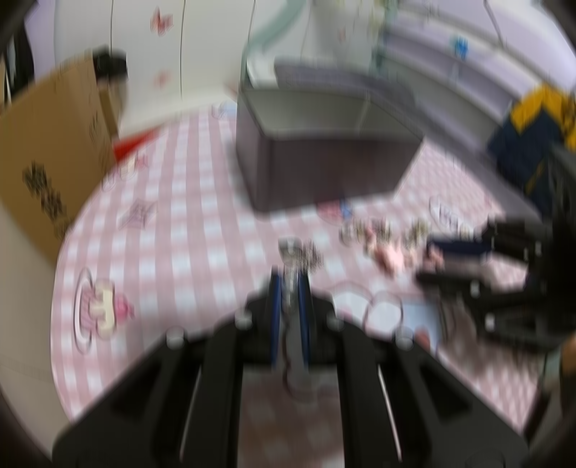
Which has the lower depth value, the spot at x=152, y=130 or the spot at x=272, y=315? spot at x=272, y=315
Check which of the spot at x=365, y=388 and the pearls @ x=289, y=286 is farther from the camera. pearls @ x=289, y=286
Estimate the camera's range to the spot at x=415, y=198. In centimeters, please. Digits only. 20.8
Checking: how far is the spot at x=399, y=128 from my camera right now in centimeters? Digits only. 18.1
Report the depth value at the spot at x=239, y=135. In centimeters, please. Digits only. 17.5
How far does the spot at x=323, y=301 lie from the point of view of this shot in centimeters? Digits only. 9.2
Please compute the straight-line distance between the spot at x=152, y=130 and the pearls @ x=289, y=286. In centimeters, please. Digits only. 106.1
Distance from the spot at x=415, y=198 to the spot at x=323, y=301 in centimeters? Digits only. 17.6
